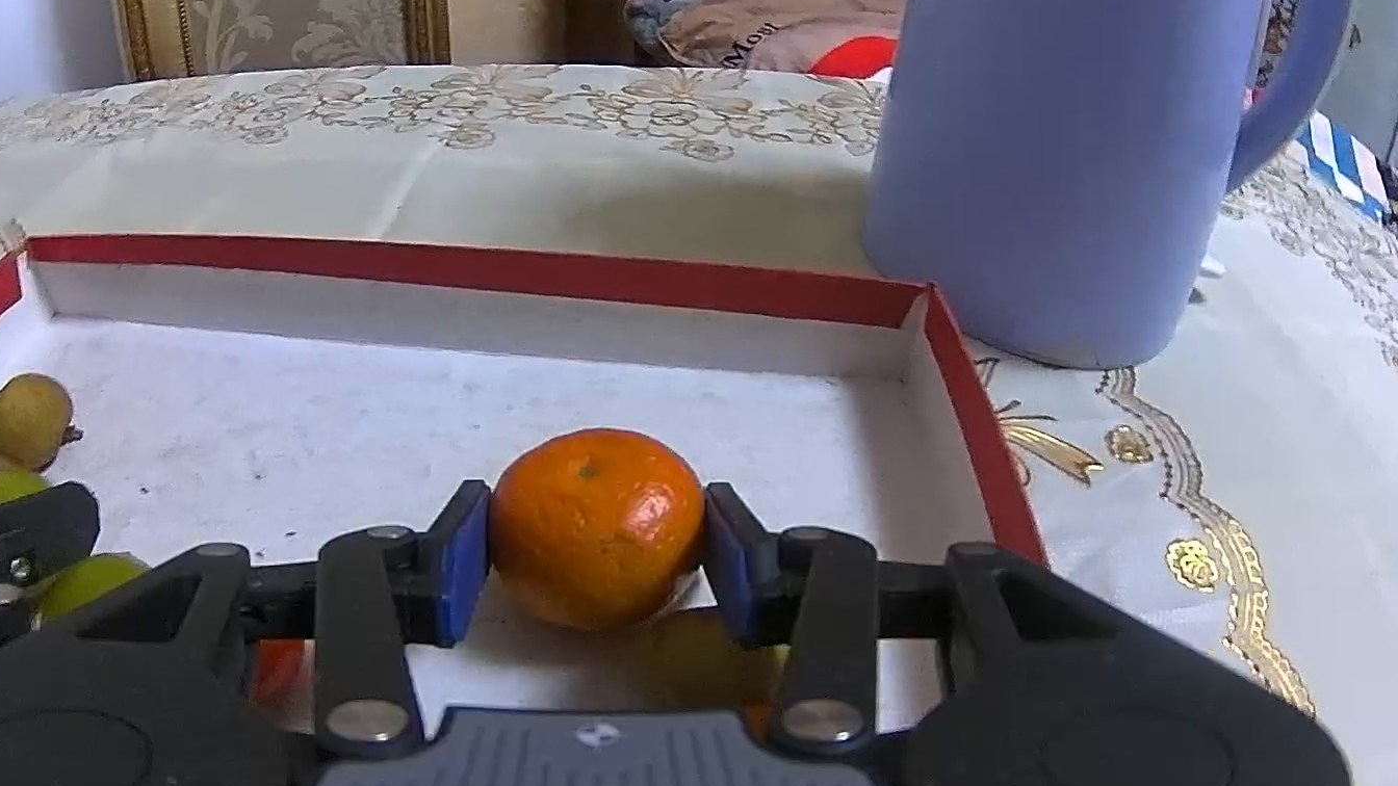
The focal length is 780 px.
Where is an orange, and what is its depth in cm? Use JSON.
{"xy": [596, 516], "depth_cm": 12.4}
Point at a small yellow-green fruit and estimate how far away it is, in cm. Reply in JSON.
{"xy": [30, 413], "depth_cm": 18.0}
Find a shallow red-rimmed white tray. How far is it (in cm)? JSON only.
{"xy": [273, 394], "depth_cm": 21.9}
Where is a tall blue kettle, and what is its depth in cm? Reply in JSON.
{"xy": [1064, 146], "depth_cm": 21.5}
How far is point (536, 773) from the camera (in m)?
0.05
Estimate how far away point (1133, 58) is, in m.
0.19
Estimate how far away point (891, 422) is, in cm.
20.8
